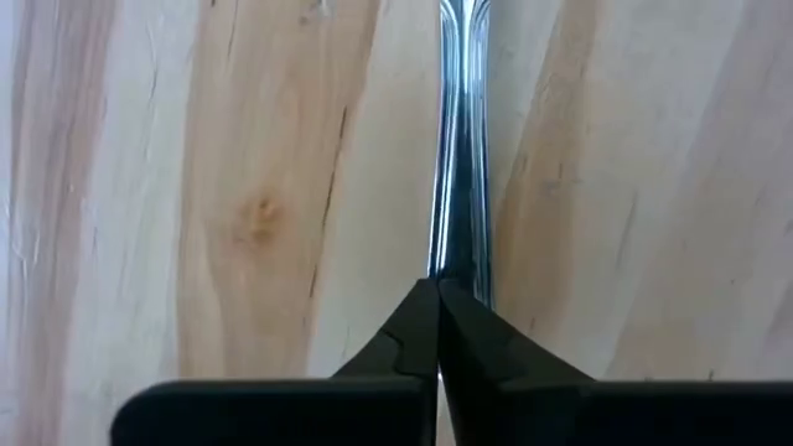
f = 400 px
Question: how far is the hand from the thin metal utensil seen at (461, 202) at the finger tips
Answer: 1.1 inches.

